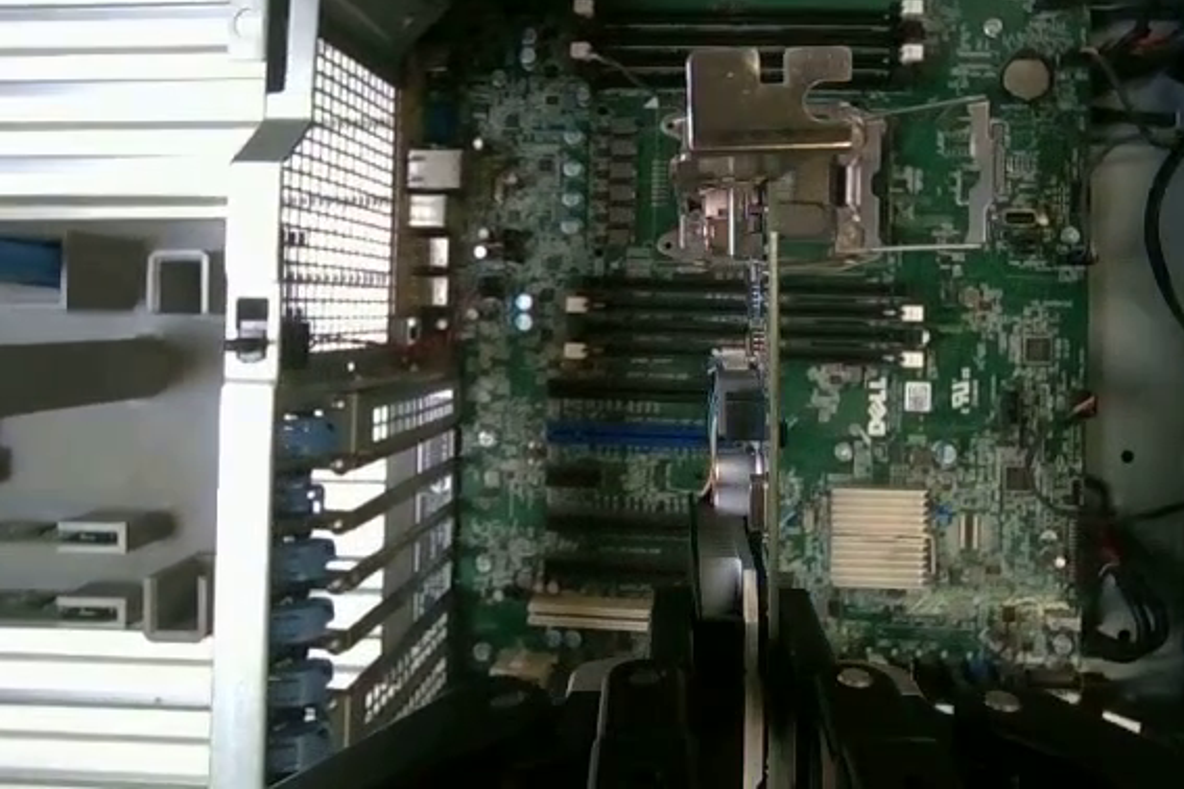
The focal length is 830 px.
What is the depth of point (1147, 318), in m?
0.364
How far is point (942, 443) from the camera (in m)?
0.366
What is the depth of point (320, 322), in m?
0.270
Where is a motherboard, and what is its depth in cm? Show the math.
Location: (898, 491)
Edges: (452, 341), (1085, 333)
Span in the image = √((1085 − 452)² + (341 − 333)²) = 633 px
Physical span ≈ 28.7 cm
Distance = focal length × physical span / span in the image = 830 × 28.7 / 633 = 37.6 cm
